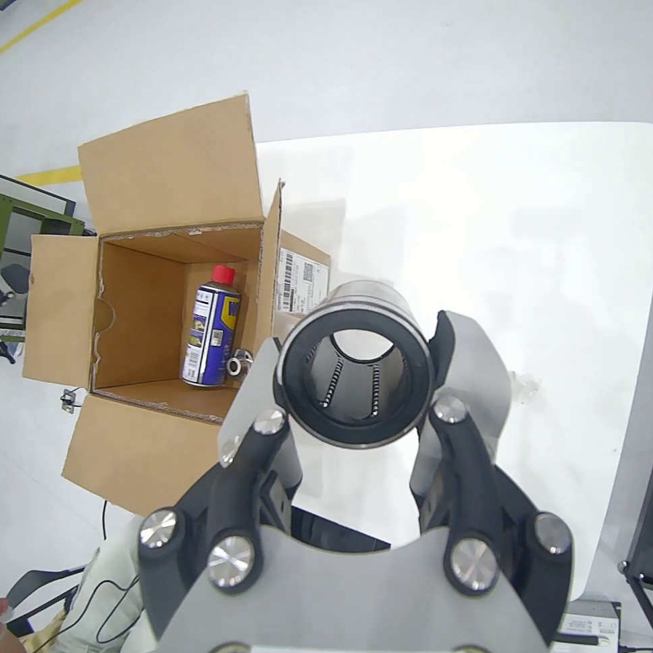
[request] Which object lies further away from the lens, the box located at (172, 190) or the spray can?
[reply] The spray can.
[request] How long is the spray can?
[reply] About 193 mm.
